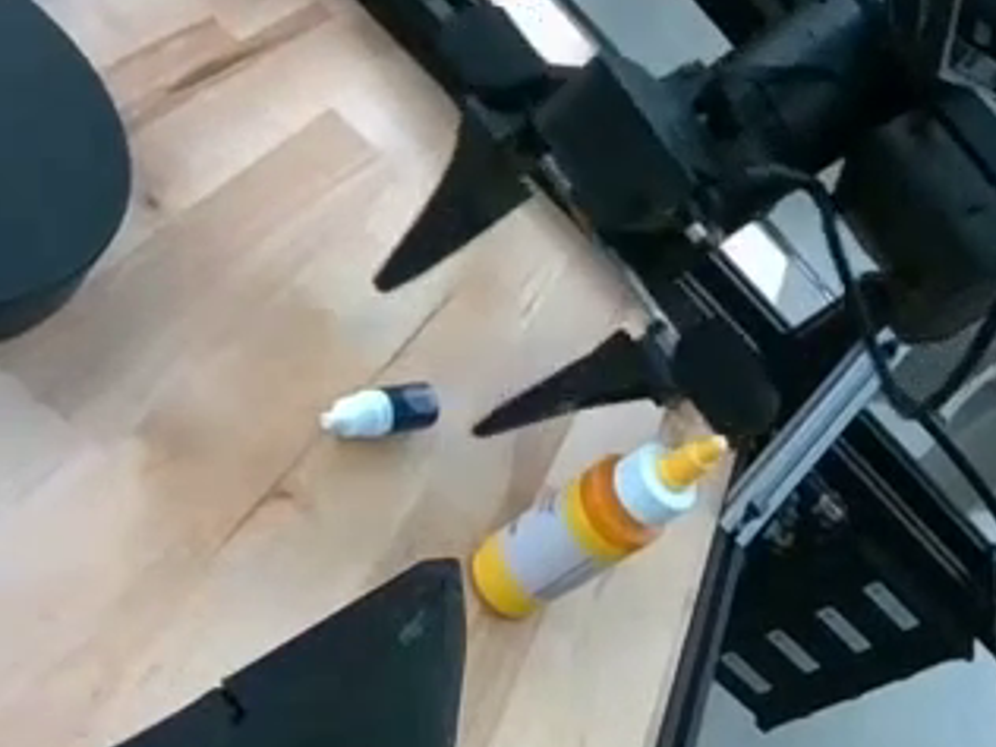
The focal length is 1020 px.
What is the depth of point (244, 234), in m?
0.395
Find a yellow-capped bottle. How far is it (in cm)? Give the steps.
Pixel: (597, 518)
Edges: (576, 479), (626, 556)
Span in pixels = √((626 − 576)² + (556 − 479)²) = 92 px
Physical span ≈ 3.2 cm
Distance from the camera = focal length × physical span ÷ span in pixels = 1020 × 3.2 ÷ 92 = 35.5 cm
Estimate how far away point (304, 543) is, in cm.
34.9
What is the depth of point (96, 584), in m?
0.292
